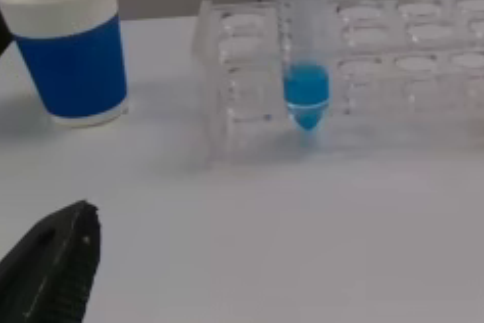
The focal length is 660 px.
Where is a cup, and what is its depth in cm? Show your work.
Position in the image: (47, 31)
Endpoints: (18, 49), (120, 39)
Apparent span = √((120 − 18)² + (49 − 39)²) = 102 px
Physical span ≈ 6.5 cm
Distance = focal length × physical span / apparent span = 660 × 6.5 / 102 = 42.1 cm
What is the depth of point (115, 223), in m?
0.378
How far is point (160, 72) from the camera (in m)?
0.520
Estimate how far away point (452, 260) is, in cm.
33.7
